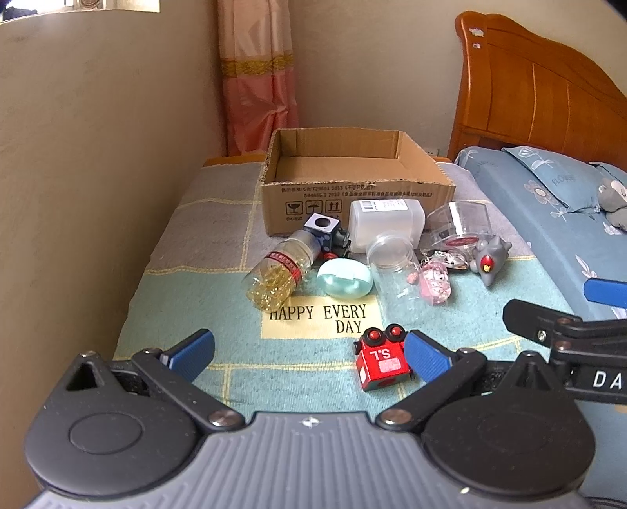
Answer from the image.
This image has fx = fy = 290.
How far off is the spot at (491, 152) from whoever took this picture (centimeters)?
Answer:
~95 cm
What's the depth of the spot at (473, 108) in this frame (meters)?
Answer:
~0.90 m
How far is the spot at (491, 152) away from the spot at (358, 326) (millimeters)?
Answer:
~1079 mm
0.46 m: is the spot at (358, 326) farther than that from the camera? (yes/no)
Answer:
no
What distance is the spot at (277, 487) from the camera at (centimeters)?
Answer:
~4 cm
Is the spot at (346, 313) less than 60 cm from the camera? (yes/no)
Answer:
yes
